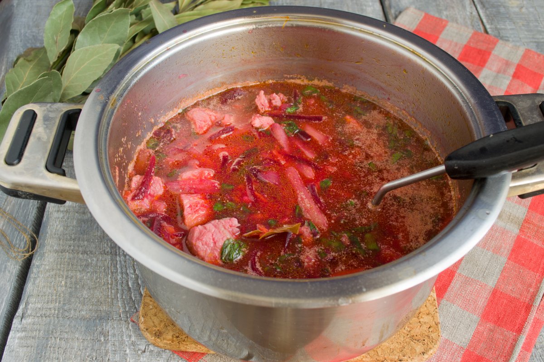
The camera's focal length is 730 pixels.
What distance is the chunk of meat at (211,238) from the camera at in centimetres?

around 45.4 centimetres

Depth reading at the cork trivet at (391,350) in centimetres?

around 46.6 centimetres

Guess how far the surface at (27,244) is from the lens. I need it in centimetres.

around 52.6 centimetres

